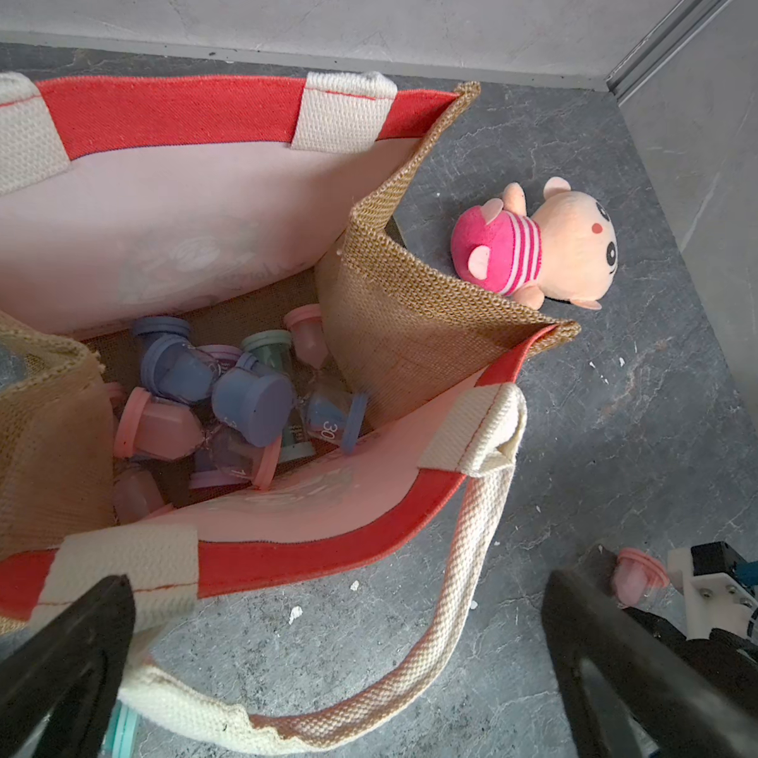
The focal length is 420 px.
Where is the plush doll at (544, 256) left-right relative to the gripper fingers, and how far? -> Right by 21 centimeters.
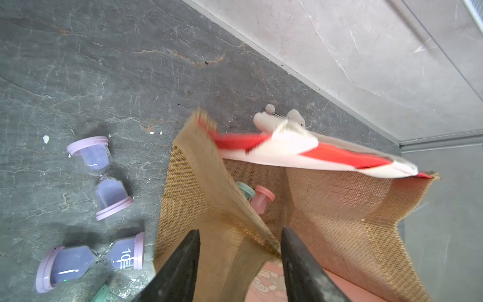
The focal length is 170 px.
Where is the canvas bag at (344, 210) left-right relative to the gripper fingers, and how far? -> Right by 13 centimeters.
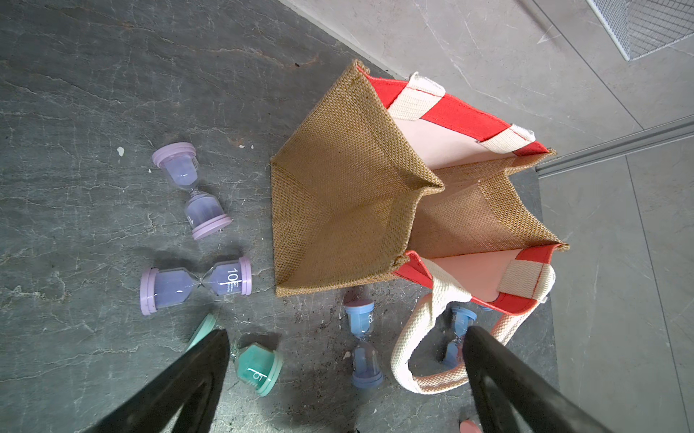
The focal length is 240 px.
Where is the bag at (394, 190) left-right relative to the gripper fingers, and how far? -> Right by 4 centimeters.
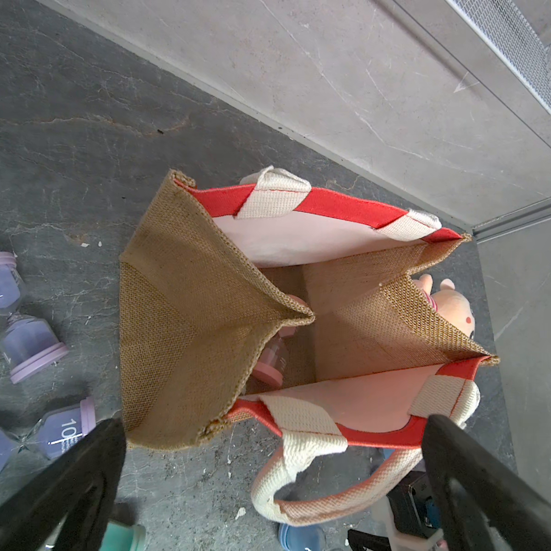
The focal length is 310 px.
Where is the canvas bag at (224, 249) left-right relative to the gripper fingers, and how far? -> Left by 3 centimeters.
